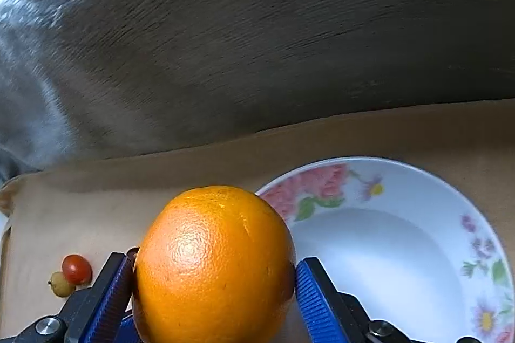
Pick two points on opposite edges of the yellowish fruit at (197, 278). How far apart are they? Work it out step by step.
Real size ≈ 5.6 cm
Edges: (135, 276), (293, 282)
Size in the image = √((293 - 135)² + (282 - 276)²) = 158 px
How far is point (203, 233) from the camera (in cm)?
10.9
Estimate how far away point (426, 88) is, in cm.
13.6
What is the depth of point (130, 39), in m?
0.126
